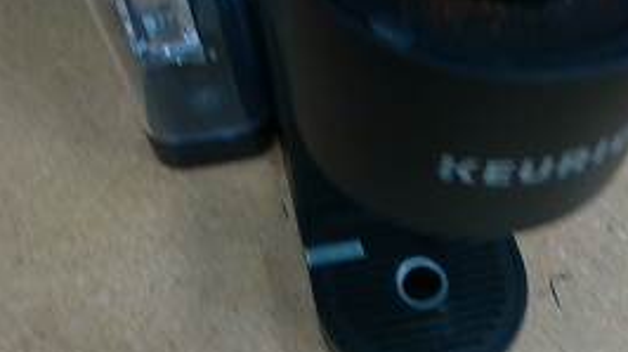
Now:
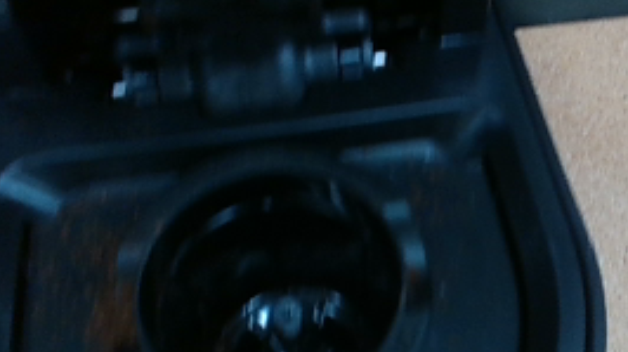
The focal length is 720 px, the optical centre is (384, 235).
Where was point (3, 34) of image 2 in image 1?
out of view
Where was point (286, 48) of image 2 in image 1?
out of view
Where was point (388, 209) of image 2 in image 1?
out of view
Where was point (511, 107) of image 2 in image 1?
out of view
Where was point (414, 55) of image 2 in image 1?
out of view
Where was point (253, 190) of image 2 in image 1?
out of view
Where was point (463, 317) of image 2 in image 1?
out of view
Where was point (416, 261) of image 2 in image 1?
out of view
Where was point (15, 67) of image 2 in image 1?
out of view
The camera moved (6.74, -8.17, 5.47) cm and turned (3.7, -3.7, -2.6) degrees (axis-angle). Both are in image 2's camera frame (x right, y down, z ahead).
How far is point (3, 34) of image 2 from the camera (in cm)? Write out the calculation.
Same point in image 1: out of view, so can't triangulate
Depth by eye ≈ 14.1 cm
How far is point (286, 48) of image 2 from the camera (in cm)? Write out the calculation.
Same point in image 1: out of view, so can't triangulate
Depth by eye ≈ 14.9 cm
